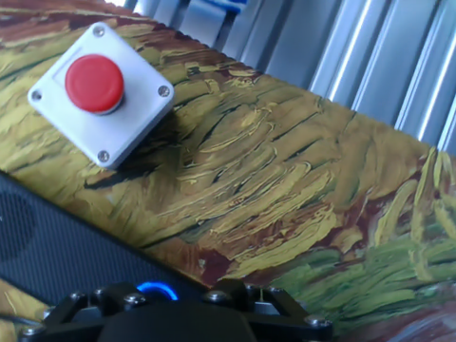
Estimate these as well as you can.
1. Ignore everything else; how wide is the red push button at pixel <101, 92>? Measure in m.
0.033 m wide.
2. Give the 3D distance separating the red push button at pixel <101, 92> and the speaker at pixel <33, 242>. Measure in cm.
Straight line: 11.1 cm.
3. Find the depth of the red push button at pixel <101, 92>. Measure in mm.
Close to 246 mm.
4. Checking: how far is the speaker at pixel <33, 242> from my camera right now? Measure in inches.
Depth: 11.1 in.
